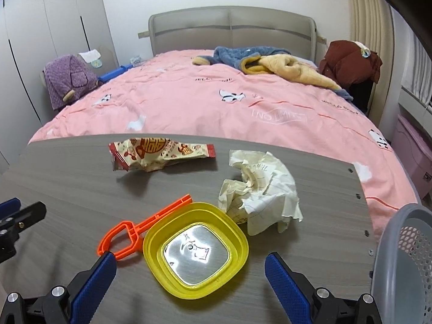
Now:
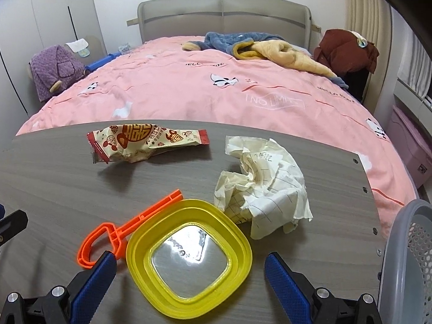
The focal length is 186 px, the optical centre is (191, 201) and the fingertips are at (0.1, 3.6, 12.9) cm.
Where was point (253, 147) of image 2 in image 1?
[252, 159]
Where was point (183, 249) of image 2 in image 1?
[191, 244]
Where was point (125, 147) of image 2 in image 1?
[142, 157]
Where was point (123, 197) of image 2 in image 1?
[139, 201]
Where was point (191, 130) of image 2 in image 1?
[200, 144]
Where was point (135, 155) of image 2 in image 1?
[150, 165]
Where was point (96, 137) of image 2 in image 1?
[117, 148]
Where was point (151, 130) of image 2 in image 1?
[165, 143]
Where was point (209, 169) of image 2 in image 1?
[215, 179]
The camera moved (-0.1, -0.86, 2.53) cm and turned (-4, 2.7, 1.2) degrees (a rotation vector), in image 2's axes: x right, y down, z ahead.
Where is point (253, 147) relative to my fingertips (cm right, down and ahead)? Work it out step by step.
Same point in image 1: (252, 159)
Lens distortion: small
Corrected for the turn = (252, 159) rotated by (4, -2.7, -1.2) degrees = (242, 145)
Shift in x = 242 − 253 = -11 px
Pixels from centre = 242 − 191 = 51 px
Depth = (focal length × move right − pixels from centre × move ahead) ÷ shift = (186 × (-0.1) − 51 × 2.53) ÷ (-11) = (-18.6 − 129.03) ÷ (-11) = -147.63 ÷ (-11) = 13.4 cm
Right of the camera ≈ 4.9 cm
Down from the camera ≈ -4.2 cm
From the fingertips = (right, down, depth) − fingertips = (4.9, -4.2, 13.4) − (0.1, 3.6, 12.9) = (4.8, -7.8, 0.5) cm
Would closing now pinch that exact spot? no
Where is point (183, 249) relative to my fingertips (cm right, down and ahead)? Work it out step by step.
Same point in image 1: (191, 244)
Lens distortion: small
Corrected for the turn = (191, 244) rotated by (4, -2.7, -1.2) degrees = (183, 231)
Shift in y = 231 − 249 = -18 px
Pixels from centre = 231 − 201 = 30 px
Depth = (focal length × move down − pixels from centre × move ahead) ÷ shift = (186 × (-0.86) − 30 × 2.53) ÷ (-18) = (-159.96 − 75.9) ÷ (-18) = -235.86 ÷ (-18) = 13.1 cm
Right of the camera = (x − centre x) × depth ÷ focal length = (183 − 191) × 13.1 ÷ 186 = -0.6 cm
Down from the camera = (y − centre y) × depth ÷ focal length = (249 − 201) × 13.1 ÷ 186 = 3.4 cm
From the fingertips = (right, down, depth) − fingertips = (-0.6, 3.4, 13.1) − (0.1, 3.6, 12.9) = (-0.7, -0.2, 0.2) cm
Would closing now pinch that exact spot? yes
